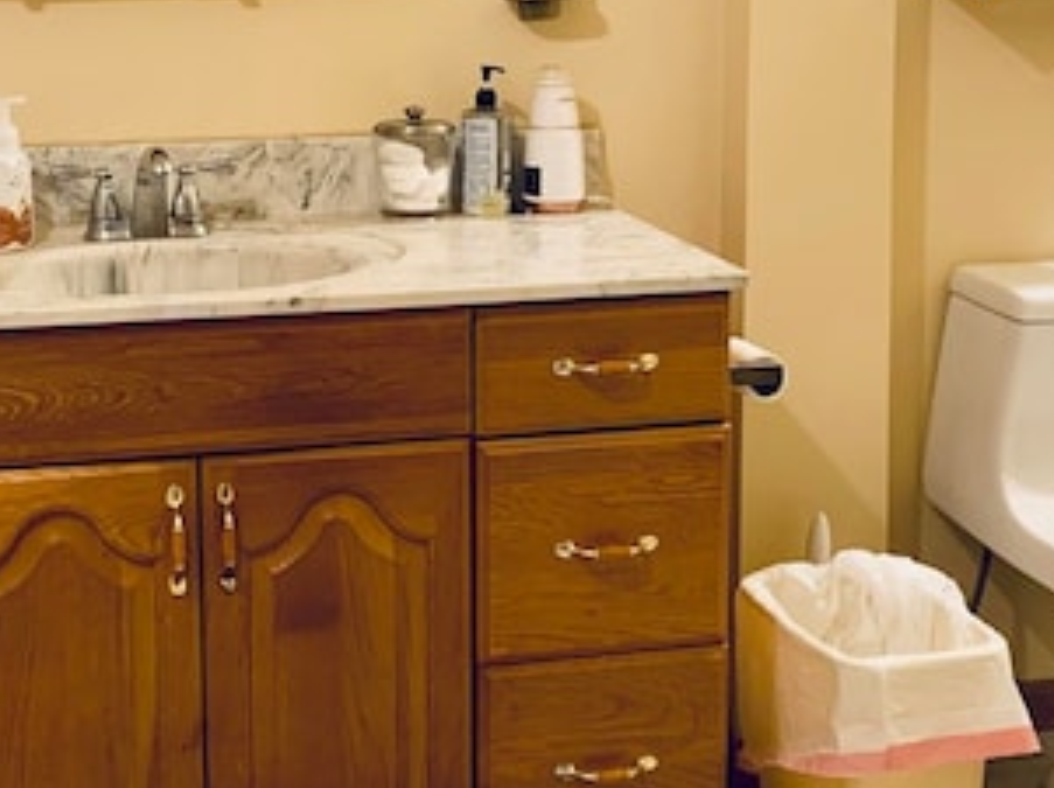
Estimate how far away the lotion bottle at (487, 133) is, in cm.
305.7
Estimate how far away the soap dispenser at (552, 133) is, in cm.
304.9
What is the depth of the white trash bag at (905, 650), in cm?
281.2
